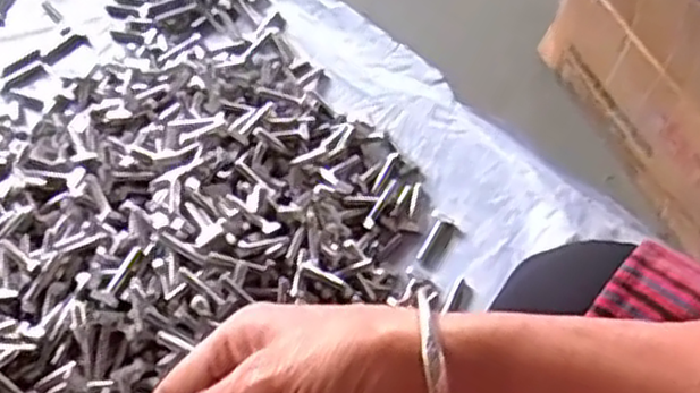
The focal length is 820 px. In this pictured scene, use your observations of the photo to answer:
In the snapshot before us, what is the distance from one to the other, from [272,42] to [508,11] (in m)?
0.278

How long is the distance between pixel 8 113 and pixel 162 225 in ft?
0.965

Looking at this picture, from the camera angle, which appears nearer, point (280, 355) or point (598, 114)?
point (280, 355)

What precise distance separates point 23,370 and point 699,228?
58.5cm

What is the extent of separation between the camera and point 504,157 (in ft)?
2.765

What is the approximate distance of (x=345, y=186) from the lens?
803 mm

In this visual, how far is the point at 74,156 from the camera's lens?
32.34 inches

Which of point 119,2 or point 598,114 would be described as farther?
point 119,2

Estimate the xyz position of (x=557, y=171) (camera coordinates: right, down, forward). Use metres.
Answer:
(0.218, -0.026, 0.831)

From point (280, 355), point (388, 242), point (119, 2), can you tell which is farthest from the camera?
point (119, 2)

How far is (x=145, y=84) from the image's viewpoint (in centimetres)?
88.2

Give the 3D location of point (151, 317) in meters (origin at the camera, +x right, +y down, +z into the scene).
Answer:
(-0.156, 0.096, 0.697)

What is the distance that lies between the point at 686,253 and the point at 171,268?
0.475 metres

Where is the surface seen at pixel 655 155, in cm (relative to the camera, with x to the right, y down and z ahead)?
(28.9, -3.8, 73.8)

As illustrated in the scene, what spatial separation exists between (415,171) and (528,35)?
23.2cm

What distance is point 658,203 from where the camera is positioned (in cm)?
76.8

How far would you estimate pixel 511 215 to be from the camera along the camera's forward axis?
2.670 ft

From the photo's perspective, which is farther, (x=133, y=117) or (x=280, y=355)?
(x=133, y=117)

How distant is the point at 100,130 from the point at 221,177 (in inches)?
5.77

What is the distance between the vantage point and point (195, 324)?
693 millimetres

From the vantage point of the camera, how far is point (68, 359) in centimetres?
69.9

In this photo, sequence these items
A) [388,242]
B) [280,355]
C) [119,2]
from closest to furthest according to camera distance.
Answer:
[280,355], [388,242], [119,2]

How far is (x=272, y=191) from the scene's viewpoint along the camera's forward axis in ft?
2.610
